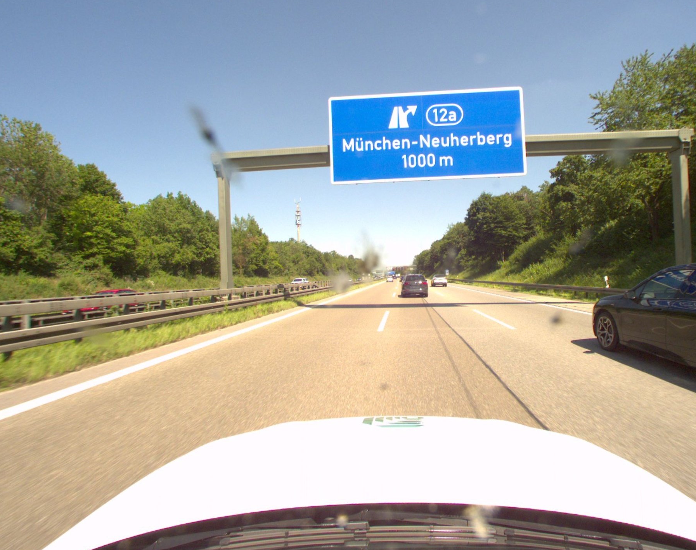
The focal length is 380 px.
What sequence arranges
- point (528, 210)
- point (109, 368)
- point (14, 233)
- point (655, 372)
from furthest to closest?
point (528, 210) → point (14, 233) → point (109, 368) → point (655, 372)

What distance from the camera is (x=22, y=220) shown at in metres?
38.0

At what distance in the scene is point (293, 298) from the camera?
22.3 m

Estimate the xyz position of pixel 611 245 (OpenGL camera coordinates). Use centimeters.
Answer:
(2187, 237, -2891)

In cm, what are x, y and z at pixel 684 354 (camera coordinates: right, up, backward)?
(476, -111, -482)

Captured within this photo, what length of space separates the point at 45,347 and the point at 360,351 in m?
6.32

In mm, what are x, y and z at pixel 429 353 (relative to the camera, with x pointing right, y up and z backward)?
(1625, -1518, -7197)

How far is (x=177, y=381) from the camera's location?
5889 millimetres

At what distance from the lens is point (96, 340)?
28.6 feet

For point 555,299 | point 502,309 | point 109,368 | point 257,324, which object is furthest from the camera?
point 555,299

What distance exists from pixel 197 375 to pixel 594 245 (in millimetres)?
34376

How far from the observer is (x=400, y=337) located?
30.3ft

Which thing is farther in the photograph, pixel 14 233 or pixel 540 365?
pixel 14 233

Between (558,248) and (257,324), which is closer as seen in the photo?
(257,324)

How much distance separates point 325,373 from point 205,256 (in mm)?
59904

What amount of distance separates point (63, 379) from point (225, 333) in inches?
180

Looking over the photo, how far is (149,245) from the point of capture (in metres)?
54.7

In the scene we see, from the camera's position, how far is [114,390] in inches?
222

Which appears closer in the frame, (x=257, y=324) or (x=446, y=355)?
(x=446, y=355)

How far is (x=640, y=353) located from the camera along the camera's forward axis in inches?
231

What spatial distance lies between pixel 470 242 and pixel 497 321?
60.1 m

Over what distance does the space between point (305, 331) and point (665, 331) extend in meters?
8.12

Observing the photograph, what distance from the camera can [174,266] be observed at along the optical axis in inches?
2286
